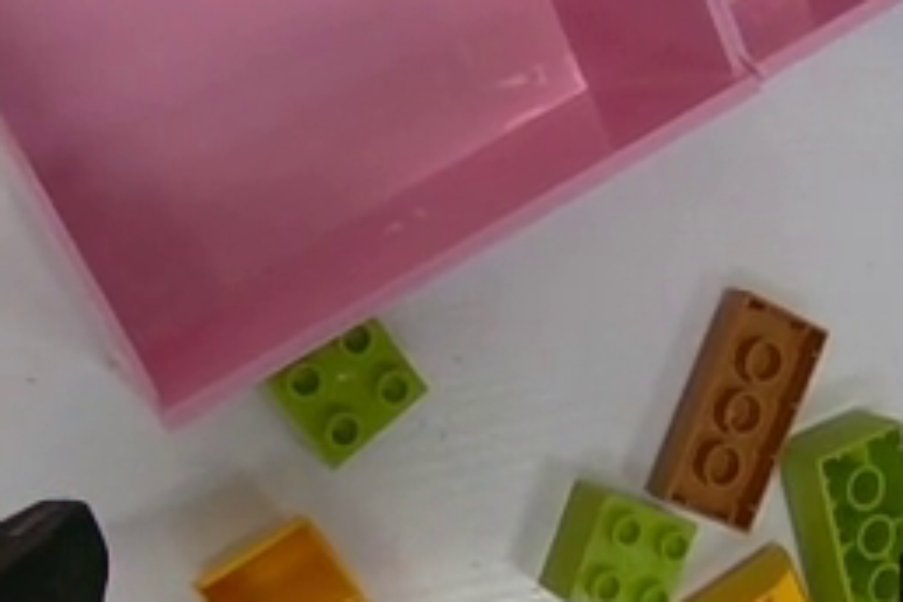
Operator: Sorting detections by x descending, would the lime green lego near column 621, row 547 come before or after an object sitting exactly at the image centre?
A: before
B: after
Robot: A: before
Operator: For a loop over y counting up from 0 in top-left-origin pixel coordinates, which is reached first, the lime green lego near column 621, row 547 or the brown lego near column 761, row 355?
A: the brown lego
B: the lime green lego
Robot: A: the brown lego
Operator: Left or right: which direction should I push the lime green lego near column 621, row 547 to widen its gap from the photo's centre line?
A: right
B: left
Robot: A: right
